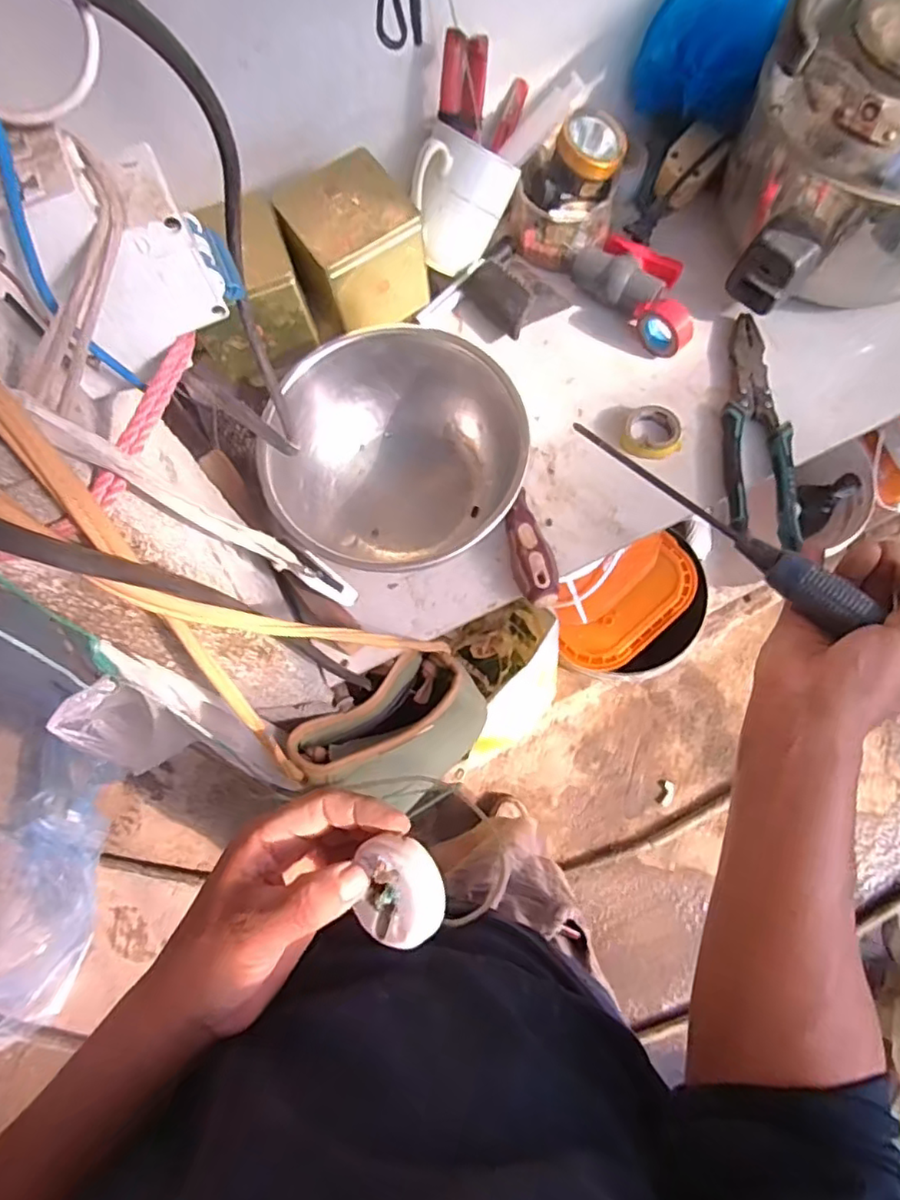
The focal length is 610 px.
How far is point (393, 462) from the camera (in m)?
0.446
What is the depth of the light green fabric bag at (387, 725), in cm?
56.8
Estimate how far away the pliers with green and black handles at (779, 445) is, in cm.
50.5
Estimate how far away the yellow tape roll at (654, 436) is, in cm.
51.6
